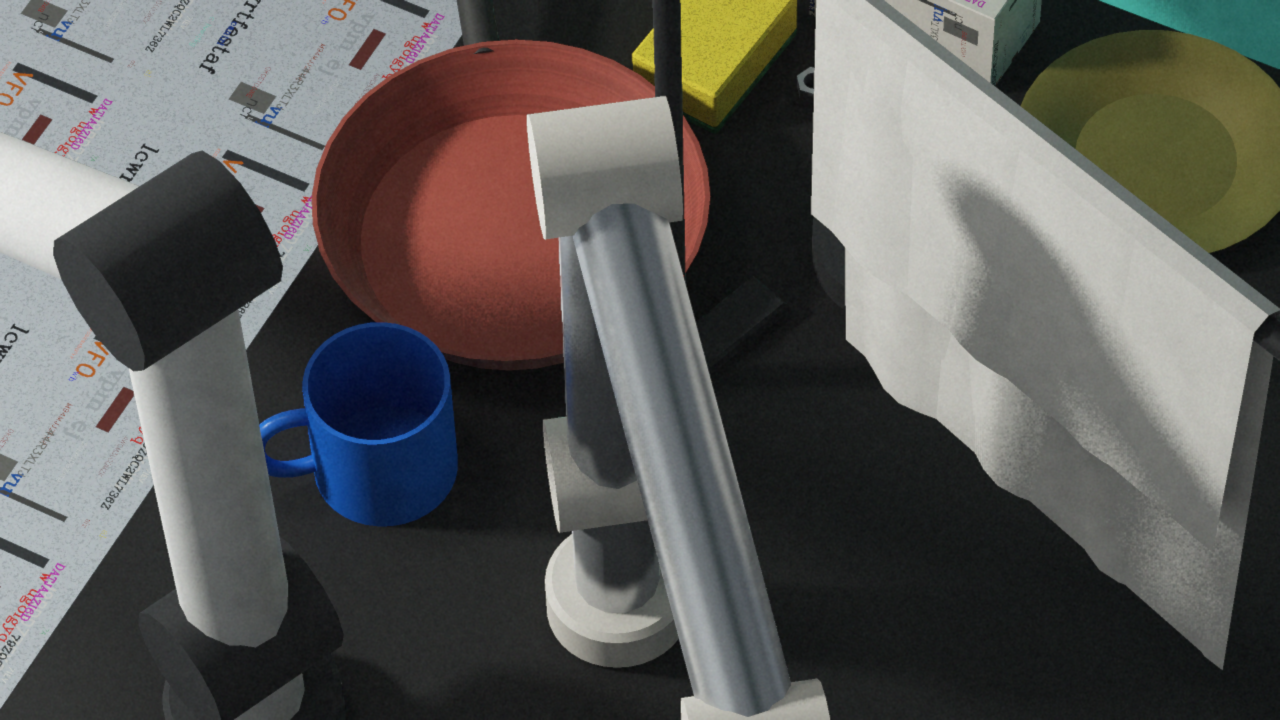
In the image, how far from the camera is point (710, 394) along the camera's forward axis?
2270 millimetres

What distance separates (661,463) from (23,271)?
1.430 metres

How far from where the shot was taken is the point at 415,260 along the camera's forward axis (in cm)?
280.5

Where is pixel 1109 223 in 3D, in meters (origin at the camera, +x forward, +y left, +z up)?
(2.227, -0.226, 0.066)

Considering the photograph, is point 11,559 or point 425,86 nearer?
point 425,86

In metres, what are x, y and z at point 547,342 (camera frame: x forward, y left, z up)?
(2.769, 0.055, 0.010)

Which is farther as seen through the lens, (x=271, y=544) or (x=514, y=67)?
(x=514, y=67)

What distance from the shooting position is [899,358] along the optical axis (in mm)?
2537

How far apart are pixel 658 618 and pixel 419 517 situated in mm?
171

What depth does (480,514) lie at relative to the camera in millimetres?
2705

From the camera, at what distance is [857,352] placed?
9.072ft

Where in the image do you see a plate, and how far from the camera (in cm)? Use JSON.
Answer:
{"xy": [1172, 127], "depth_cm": 285.1}

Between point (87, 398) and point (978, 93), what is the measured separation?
140.2 centimetres

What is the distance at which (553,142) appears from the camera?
2.250 m

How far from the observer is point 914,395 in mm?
2557

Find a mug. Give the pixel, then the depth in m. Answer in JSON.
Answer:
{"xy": [375, 425], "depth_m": 2.737}

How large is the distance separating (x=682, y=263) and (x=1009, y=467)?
251 millimetres

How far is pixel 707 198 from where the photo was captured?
9.108ft

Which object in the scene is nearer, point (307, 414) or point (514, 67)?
point (307, 414)
